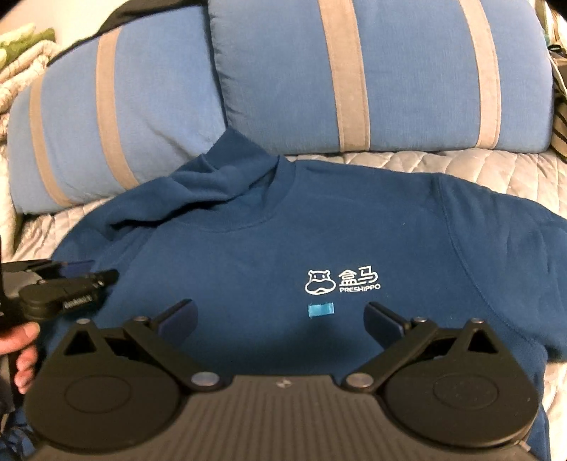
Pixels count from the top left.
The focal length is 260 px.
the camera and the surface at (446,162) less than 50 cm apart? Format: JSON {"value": true}
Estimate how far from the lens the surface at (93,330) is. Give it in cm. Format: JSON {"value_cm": 6.7}
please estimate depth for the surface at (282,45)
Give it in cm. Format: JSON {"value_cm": 26.5}
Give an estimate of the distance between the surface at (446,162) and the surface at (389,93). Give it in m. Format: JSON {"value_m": 0.113}
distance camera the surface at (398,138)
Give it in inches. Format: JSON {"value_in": 12.2}
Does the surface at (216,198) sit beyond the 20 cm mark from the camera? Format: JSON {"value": true}
